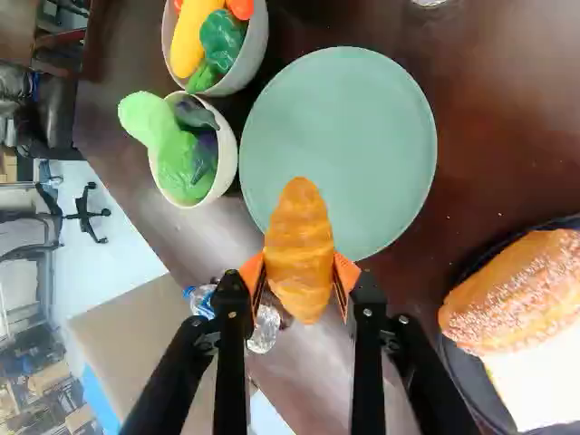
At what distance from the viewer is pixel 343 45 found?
251 millimetres

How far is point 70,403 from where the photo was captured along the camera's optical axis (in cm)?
396.0

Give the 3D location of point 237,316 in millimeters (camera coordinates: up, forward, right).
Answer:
(-52, 123, -35)

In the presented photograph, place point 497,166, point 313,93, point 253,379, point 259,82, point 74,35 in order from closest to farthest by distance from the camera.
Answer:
point 497,166
point 313,93
point 259,82
point 253,379
point 74,35

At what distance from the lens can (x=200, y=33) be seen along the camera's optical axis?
254 millimetres

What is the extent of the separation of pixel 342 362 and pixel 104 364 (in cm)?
56.9

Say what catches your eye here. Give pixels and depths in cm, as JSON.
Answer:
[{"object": "round green plate", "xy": [344, 136], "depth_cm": 26.0}, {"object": "yellow toy food", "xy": [188, 38], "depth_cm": 26.6}, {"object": "seeded bun", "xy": [517, 290], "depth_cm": 16.0}, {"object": "croissant", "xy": [299, 213], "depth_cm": 15.9}, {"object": "dark plate", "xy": [464, 381], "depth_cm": 23.5}]

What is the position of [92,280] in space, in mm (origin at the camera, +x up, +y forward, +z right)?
(-691, 2653, -2572)

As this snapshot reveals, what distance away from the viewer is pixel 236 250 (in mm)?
381

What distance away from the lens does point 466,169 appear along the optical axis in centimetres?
21.5

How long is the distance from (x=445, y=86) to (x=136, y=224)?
0.64 m

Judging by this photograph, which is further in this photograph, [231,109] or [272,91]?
[231,109]

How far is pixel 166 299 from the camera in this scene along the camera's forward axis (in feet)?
2.21

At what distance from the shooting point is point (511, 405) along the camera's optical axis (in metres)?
0.20

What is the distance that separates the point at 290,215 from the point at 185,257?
1.243 ft

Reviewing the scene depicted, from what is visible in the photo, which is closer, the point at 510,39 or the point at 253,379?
the point at 510,39

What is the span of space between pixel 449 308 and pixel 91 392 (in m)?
2.70

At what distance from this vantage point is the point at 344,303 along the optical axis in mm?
149
